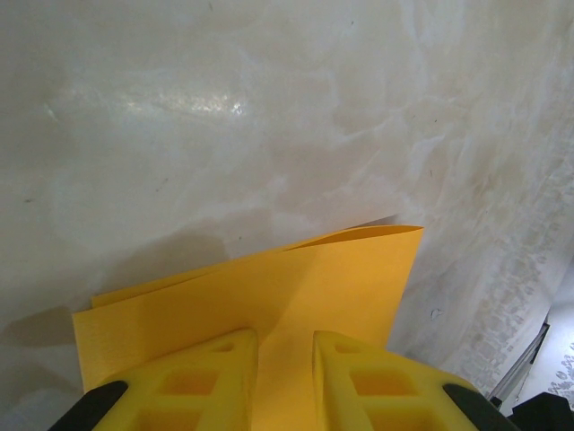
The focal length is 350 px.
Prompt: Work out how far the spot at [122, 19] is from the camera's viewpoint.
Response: ~0.050 m.

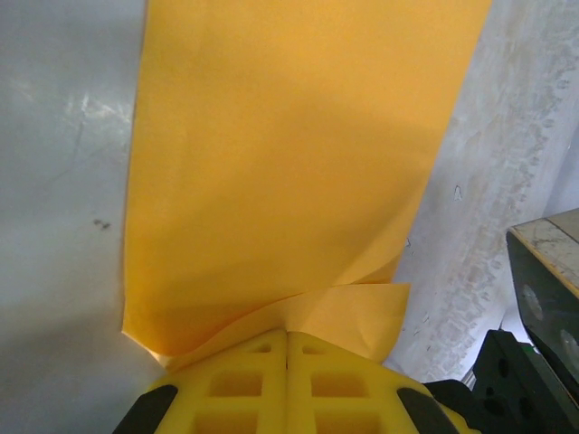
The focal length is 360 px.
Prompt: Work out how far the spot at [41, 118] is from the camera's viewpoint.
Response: ~0.042 m.

